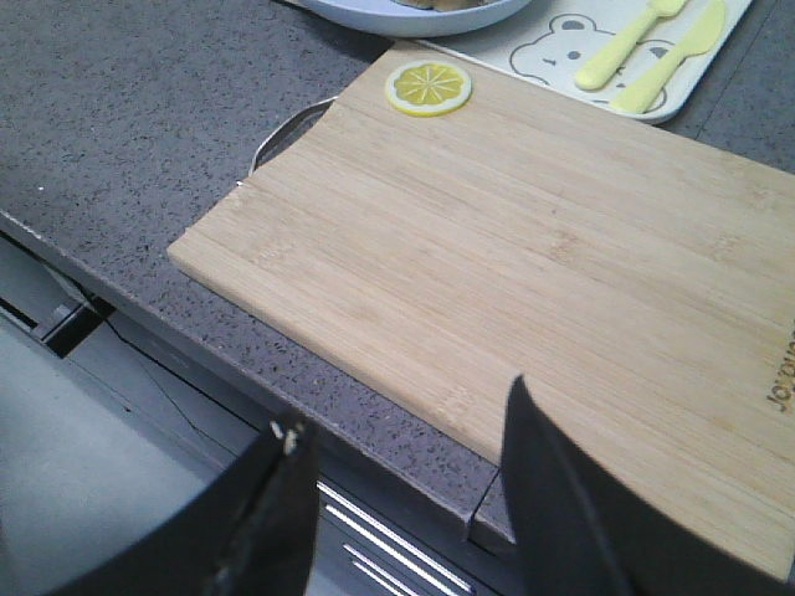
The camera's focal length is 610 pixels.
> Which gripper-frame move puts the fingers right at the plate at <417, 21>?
right 11 millimetres, up 91 millimetres, forward 366 millimetres
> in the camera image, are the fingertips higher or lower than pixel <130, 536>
higher
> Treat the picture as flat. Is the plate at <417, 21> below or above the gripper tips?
above
